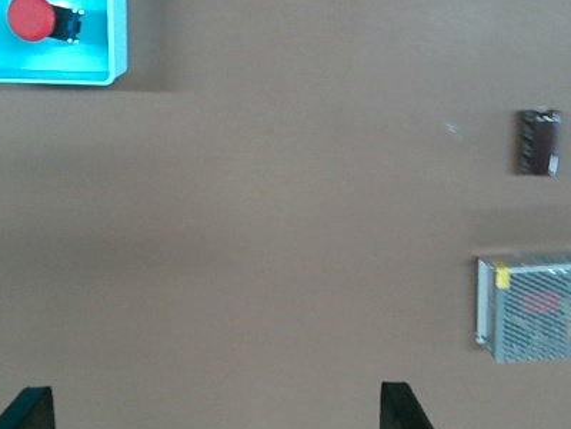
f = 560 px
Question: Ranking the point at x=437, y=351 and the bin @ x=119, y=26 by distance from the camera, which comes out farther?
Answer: point at x=437, y=351

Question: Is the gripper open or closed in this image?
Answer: The gripper is open.

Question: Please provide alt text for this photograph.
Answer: A blue bin holding a red button, a small dark component and a perforated metal box rest on a brown surface.

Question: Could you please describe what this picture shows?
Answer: Viewed from above between two dark gripper fingers, a brownish surface holds a bright blue bin with a red round-topped item inside, a small dark rectangular component and a silver perforated metal box.

